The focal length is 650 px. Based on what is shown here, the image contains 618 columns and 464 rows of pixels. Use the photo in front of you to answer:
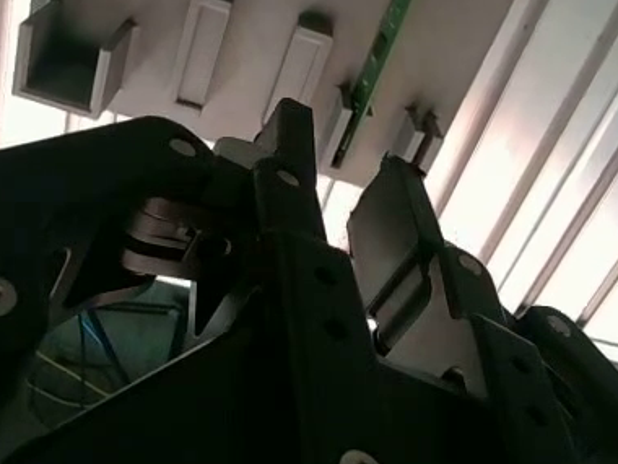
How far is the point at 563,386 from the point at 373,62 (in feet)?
0.670

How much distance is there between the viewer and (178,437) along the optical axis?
2.74 inches

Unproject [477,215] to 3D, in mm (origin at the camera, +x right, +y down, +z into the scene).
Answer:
(94, -9, 361)

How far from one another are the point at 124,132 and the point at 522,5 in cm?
24.4

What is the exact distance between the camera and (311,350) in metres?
0.079

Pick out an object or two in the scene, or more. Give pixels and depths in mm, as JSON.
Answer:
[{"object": "stick", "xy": [392, 23], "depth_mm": 283}]

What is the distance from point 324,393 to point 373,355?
0.039 feet

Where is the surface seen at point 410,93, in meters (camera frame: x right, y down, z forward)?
(0.049, -0.067, 0.311)

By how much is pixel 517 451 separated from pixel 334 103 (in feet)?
0.810

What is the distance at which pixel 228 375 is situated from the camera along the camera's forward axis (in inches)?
3.14

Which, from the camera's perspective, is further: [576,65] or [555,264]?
[555,264]

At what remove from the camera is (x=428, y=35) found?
294mm

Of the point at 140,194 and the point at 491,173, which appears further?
the point at 491,173

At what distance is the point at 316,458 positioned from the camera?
2.59 inches

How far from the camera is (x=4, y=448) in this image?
0.223ft

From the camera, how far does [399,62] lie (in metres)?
0.302

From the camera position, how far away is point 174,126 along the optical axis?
117mm

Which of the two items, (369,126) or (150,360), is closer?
(369,126)
